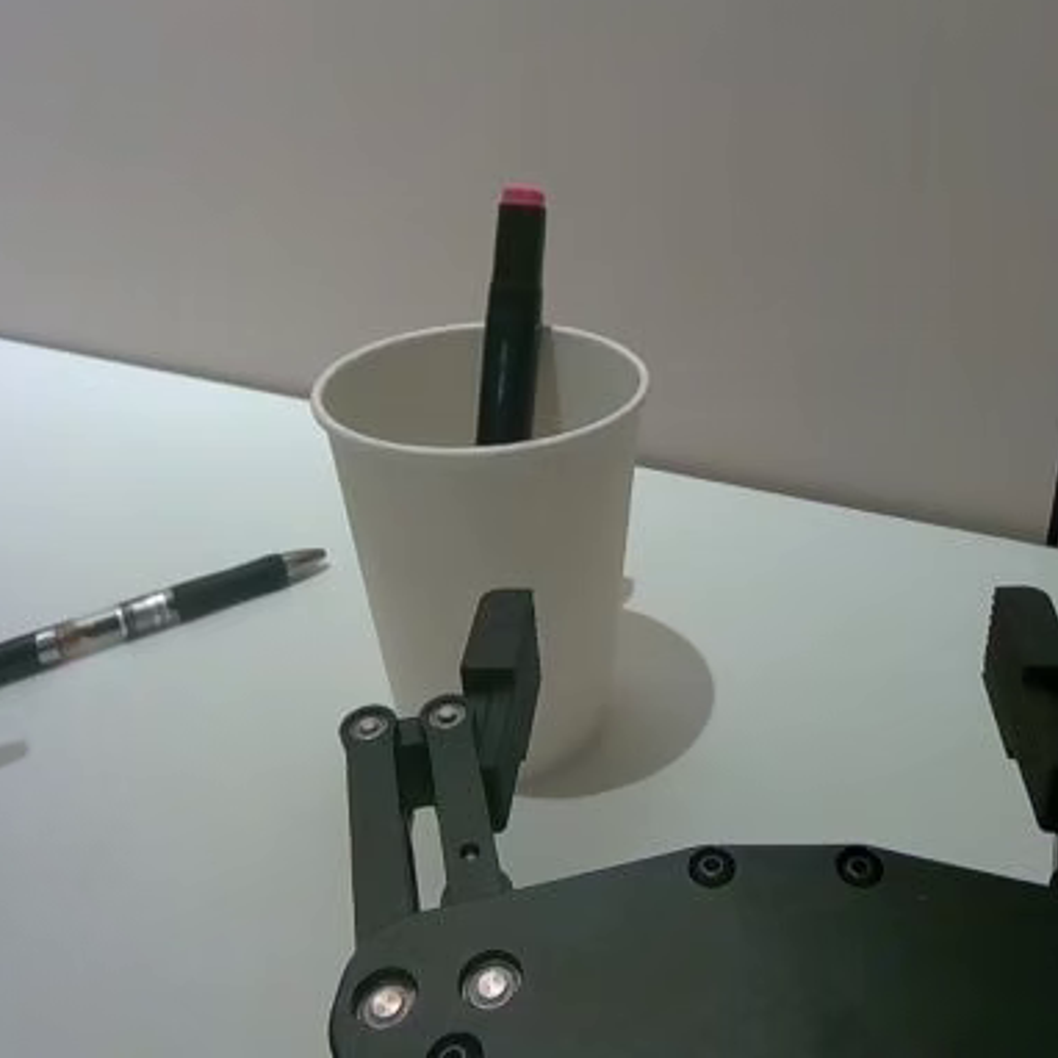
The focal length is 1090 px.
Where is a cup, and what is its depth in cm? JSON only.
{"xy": [458, 519], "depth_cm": 25.7}
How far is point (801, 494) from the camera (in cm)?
47.2
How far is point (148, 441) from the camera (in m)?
0.506
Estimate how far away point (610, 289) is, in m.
0.468
